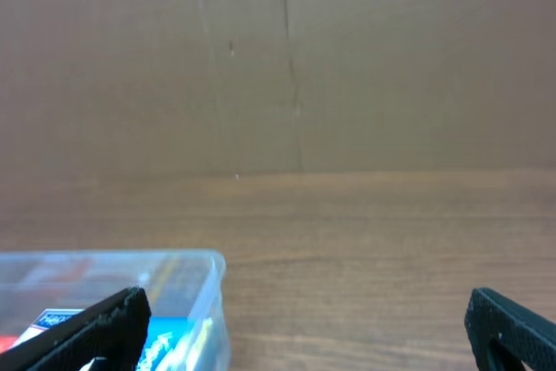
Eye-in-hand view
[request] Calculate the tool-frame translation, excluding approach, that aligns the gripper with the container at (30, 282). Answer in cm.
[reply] Left: 25.6 cm and down: 14.1 cm.
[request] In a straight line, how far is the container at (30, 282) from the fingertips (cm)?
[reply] About 33.7 cm.
